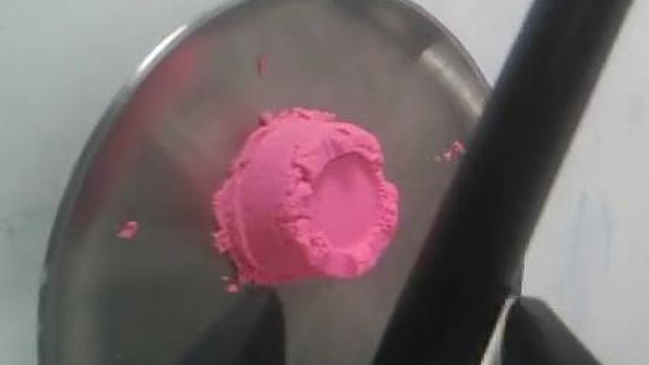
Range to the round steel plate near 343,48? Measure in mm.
359 mm

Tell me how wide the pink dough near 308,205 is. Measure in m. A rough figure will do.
0.08 m

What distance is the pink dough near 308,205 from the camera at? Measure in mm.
298 mm

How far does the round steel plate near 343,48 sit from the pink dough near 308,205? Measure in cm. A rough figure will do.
10 cm

